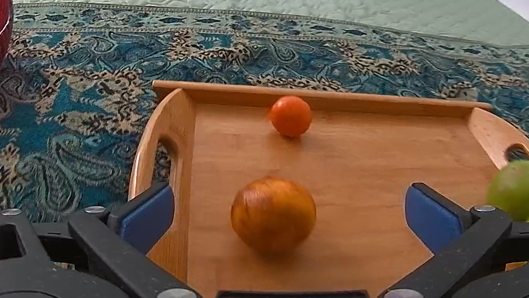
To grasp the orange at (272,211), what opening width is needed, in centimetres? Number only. 4.8
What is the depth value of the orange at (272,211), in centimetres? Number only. 21.4
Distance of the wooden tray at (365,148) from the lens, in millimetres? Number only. 347
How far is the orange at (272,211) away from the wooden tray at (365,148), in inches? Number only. 6.1
